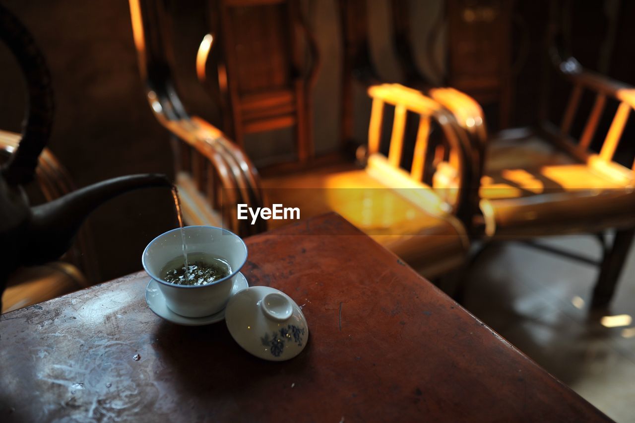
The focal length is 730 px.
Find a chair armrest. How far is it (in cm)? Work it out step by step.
Pixel: (425, 146)
Edge pixels: (377, 85), (475, 207)
Span in the image = √((475 − 377)² + (207 − 85)²) = 156 px
Actual span ≈ 27.9 cm
Depth = focal length × actual span ÷ span in the image = 730 × 27.9 ÷ 156 = 130.6 cm
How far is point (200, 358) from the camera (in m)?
0.712
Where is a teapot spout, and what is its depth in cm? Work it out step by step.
Pixel: (74, 213)
Edge pixels: (22, 261), (163, 175)
Span in the image = √((163 − 22)² + (261 − 175)²) = 165 px
Actual span ≈ 17.0 cm
Depth = focal length × actual span ÷ span in the image = 730 × 17.0 ÷ 165 = 75.2 cm
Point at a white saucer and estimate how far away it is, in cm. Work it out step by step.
Pixel: (178, 318)
Edge pixels: (148, 306), (248, 286)
Span in the image = √((248 − 148)² + (306 − 286)²) = 102 px
Actual span ≈ 10.5 cm
Depth = focal length × actual span ÷ span in the image = 730 × 10.5 ÷ 102 = 75.1 cm
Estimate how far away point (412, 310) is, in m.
0.778
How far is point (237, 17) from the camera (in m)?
1.304
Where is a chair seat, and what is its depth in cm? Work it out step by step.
Pixel: (375, 215)
Edge pixels: (269, 178), (465, 250)
Span in the image = √((465 − 269)² + (250 − 178)²) = 209 px
Actual span ≈ 36.3 cm
Depth = focal length × actual span ÷ span in the image = 730 × 36.3 ÷ 209 = 126.8 cm
